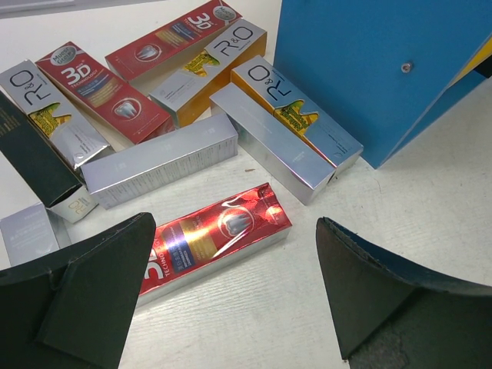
1. Which way, right or left, should the red box @ 106,96 be shifted to be centred horizontally in the image?
right
2. In this wrist-camera shot, is the red box @ 106,96 to the right or the left of the red-and-silver box @ 204,241?
left
3. To place the red-and-silver box @ 204,241 at the silver toothpaste box @ 120,177, which direction across the image would it travel, left or right?
left
4. For reaching the silver toothpaste box @ 120,177, does the red-and-silver box @ 204,241 go up or down in the picture?
up
5. if the fingers only open to 30 mm, is the silver toothpaste box @ 120,177 too wide for them? Write 1 for yes and 0 for no.
1
6. To get the silver toothpaste box @ 120,177 to the red box @ 106,96, which way does it have to go in the frame: down or up?
up
